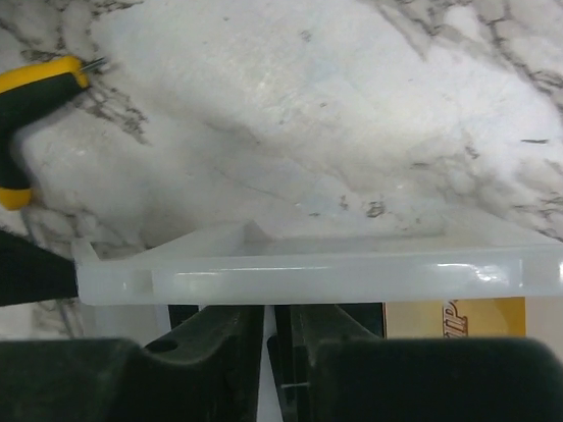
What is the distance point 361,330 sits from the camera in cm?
8.2

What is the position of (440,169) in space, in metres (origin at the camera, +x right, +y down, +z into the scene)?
(0.063, -0.016, 0.156)

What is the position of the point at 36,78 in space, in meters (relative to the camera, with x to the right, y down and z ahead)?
(-0.102, -0.055, 0.168)

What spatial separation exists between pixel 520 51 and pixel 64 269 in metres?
0.190

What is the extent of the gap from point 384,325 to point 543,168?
0.283 feet

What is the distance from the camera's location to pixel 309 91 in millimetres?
162

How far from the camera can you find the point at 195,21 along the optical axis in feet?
0.546

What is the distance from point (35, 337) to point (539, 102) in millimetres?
249

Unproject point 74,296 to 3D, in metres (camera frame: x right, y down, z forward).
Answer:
(-0.083, 0.034, 0.163)

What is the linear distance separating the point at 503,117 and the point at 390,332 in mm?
94

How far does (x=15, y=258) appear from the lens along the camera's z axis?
138 mm

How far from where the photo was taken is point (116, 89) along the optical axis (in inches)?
6.94

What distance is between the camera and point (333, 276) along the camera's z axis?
0.289 ft

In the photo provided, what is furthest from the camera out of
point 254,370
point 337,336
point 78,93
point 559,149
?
point 78,93

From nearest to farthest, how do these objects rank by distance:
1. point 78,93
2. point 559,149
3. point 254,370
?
1. point 254,370
2. point 559,149
3. point 78,93

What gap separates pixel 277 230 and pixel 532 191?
0.102 metres

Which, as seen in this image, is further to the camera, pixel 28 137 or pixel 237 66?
pixel 28 137

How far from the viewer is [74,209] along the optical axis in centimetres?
18.7

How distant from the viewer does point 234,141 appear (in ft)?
0.557

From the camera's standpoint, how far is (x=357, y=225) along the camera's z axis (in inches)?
6.48

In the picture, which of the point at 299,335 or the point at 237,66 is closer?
the point at 299,335

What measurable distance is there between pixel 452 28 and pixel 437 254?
4.19 inches

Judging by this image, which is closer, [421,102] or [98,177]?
[421,102]
